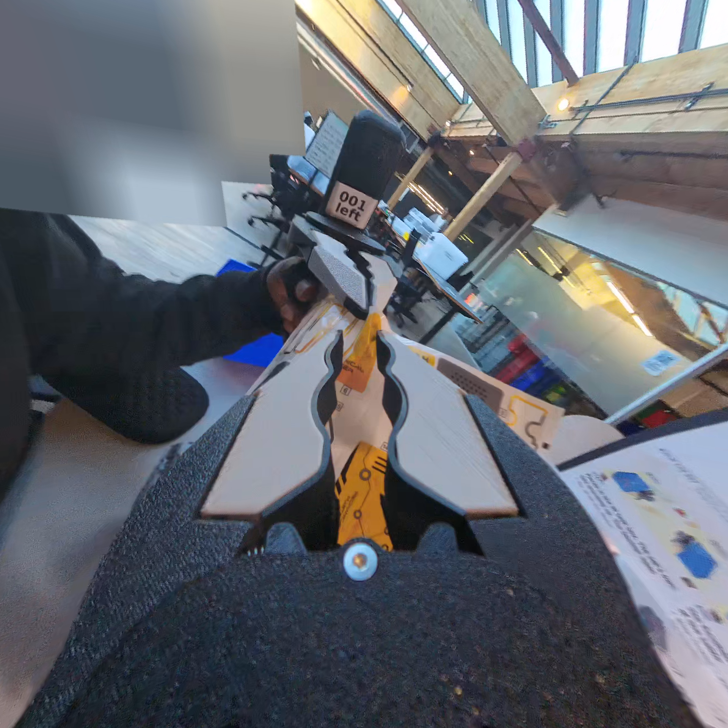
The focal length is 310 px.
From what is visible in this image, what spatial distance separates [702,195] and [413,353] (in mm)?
5762

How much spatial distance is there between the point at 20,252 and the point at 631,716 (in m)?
0.418

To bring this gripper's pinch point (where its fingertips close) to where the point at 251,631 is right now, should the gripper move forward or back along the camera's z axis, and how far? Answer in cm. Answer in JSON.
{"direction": "back", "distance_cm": 10.9}

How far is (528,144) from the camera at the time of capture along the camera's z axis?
16.051 feet

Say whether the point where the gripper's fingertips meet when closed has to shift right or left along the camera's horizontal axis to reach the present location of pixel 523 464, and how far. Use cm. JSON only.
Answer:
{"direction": "right", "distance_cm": 3.8}

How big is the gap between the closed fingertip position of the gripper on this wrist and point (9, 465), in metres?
0.342

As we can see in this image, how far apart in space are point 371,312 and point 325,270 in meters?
0.043

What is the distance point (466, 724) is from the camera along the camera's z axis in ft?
0.120

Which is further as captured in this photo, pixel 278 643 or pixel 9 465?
pixel 9 465

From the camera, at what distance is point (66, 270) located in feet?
0.971

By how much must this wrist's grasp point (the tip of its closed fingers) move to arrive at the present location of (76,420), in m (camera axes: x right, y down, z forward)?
(-0.324, 0.078, 0.192)

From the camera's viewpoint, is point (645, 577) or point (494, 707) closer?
point (494, 707)

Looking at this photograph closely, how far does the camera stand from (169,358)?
1.195 ft

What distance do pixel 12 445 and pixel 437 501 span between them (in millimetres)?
379

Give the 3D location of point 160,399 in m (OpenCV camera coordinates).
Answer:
(-0.269, 0.046, 0.405)

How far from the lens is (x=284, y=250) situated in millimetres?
3239

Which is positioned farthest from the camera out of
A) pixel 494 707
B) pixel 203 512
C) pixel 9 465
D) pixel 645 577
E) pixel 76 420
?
pixel 76 420

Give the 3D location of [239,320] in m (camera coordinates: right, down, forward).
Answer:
(-0.136, -0.047, 0.333)

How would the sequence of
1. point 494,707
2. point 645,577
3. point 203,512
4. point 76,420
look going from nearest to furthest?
point 494,707 < point 203,512 < point 645,577 < point 76,420

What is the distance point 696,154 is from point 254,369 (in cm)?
528.8

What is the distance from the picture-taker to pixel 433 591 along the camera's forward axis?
1.89 inches

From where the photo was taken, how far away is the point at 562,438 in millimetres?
413

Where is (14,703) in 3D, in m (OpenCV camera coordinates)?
(-0.233, 0.227, 0.204)

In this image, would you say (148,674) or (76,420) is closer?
(148,674)

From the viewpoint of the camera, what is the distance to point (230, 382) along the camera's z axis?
0.530 meters

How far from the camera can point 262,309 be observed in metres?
0.318

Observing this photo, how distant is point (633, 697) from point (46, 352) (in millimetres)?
458
